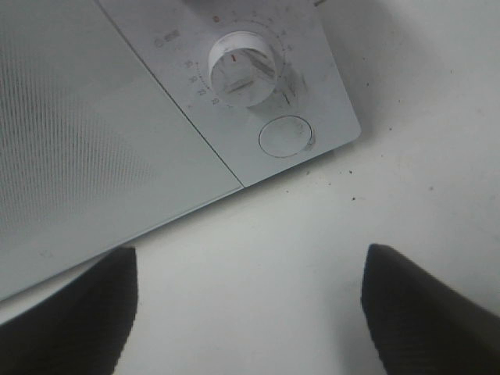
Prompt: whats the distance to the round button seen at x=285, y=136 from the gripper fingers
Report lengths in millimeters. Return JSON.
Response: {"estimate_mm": 151}

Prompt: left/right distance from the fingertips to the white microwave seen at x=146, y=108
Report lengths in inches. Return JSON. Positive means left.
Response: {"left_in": 2.3}

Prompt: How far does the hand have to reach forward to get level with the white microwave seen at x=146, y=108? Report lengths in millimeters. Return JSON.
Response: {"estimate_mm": 132}

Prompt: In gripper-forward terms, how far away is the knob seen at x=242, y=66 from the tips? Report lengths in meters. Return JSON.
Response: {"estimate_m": 0.108}

